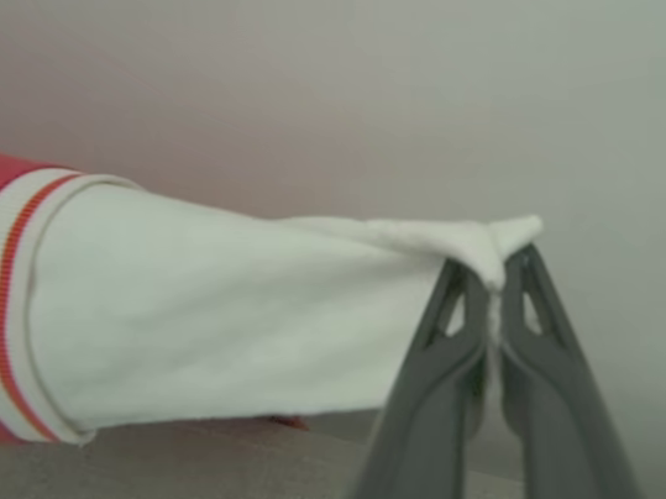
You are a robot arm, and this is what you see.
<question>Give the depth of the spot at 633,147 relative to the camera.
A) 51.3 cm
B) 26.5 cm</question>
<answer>B) 26.5 cm</answer>
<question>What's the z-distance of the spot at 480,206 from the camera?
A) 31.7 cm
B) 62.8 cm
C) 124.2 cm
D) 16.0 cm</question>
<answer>A) 31.7 cm</answer>
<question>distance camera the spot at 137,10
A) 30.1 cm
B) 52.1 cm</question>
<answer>A) 30.1 cm</answer>
